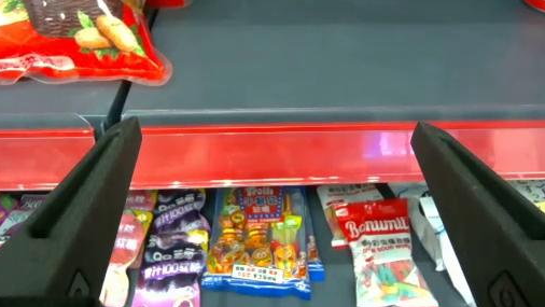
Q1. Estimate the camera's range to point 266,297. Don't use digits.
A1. Fifty-six centimetres.

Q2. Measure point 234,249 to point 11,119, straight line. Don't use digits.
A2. Forty-three centimetres.

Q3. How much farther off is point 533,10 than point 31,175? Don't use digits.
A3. Twelve centimetres.

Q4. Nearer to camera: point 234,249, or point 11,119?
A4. Point 11,119.

